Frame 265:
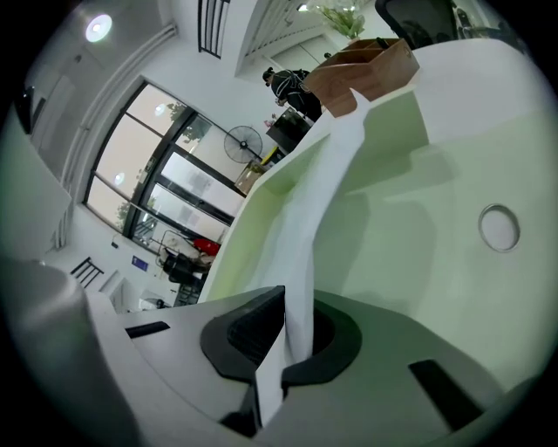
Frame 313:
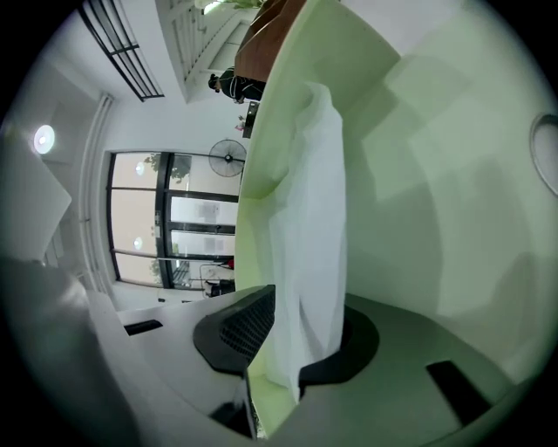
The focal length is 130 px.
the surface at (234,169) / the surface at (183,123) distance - 1.69 meters.
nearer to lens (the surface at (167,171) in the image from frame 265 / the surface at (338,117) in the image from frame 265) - The surface at (338,117) in the image from frame 265.
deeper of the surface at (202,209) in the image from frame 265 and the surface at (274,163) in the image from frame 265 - The surface at (202,209) in the image from frame 265.
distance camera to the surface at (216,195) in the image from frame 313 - 2.87 meters.
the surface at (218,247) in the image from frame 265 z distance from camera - 2.91 meters.
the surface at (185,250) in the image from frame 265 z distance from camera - 2.50 meters.
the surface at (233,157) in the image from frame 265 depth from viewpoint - 2.43 meters.
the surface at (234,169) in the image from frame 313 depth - 2.57 meters.
